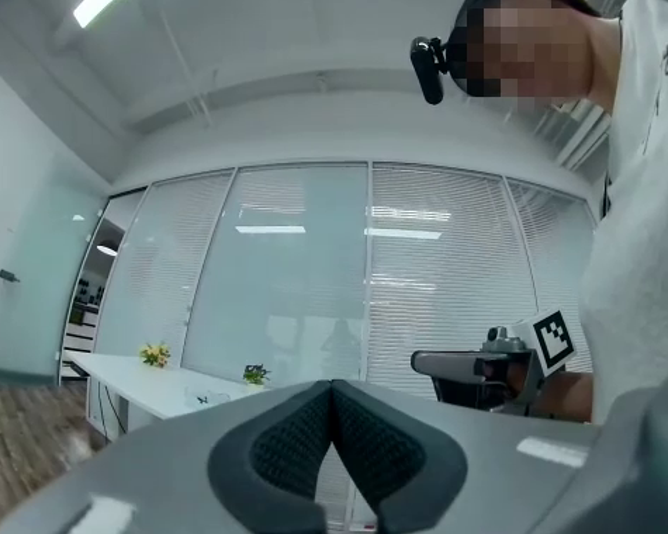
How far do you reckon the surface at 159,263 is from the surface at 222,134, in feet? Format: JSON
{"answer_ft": 4.6}
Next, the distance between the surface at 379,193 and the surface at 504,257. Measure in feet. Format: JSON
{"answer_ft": 2.9}
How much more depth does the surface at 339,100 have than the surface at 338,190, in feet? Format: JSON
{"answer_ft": 1.4}
